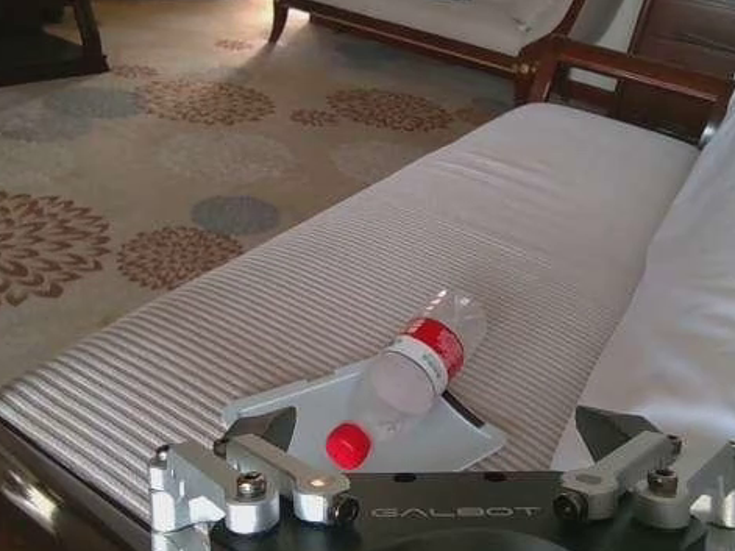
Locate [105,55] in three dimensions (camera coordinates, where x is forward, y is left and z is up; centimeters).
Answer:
(259.4, 107.3, 90.5)

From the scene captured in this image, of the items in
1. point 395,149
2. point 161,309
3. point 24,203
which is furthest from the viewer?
point 395,149

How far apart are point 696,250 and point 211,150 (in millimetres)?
1767

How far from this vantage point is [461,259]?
78.2 cm

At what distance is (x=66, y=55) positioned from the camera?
2.510 metres

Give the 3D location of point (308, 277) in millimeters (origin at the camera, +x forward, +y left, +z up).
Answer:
(716, 67, -2)

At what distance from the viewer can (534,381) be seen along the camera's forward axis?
591mm

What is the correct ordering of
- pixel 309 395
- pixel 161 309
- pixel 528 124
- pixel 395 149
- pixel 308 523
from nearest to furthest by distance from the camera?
pixel 308 523 < pixel 309 395 < pixel 161 309 < pixel 528 124 < pixel 395 149

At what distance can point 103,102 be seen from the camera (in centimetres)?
233.6

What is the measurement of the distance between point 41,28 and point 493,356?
2860 millimetres

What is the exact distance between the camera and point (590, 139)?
1297mm

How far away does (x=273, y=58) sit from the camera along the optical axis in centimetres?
318.5

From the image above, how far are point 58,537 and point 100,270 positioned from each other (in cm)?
125.8

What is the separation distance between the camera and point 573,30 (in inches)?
104.31

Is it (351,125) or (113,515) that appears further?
(351,125)

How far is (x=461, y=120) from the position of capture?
274.1 cm

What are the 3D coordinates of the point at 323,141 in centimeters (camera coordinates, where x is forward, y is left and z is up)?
(231.3, 15.8, 49.9)

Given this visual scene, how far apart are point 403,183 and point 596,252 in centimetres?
31.3

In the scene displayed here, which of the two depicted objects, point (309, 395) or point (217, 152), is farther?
point (217, 152)

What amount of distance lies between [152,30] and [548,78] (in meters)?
2.507

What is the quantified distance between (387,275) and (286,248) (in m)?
0.132

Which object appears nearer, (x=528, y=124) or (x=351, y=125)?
(x=528, y=124)

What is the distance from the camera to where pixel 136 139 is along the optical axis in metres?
2.088
